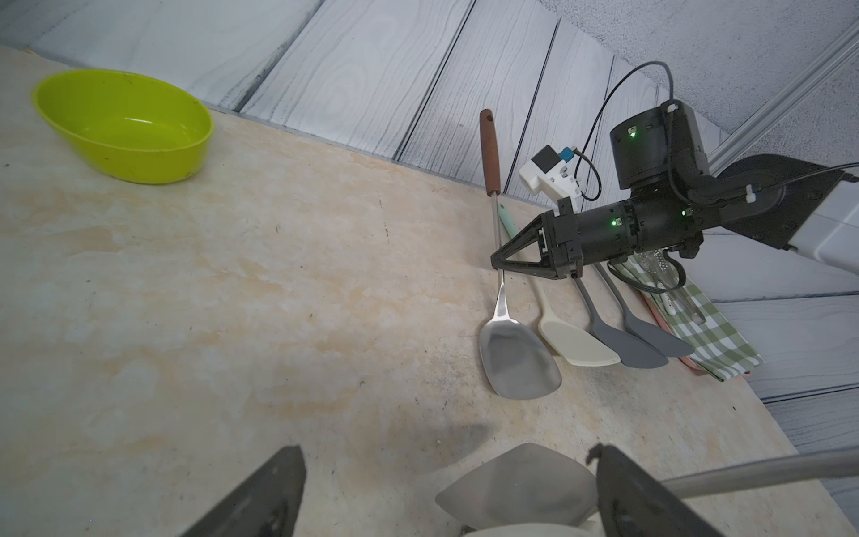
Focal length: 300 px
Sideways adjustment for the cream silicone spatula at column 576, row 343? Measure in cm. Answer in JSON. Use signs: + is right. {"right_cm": 17.1}
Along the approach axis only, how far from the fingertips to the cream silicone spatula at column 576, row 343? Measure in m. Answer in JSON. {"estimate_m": 0.243}
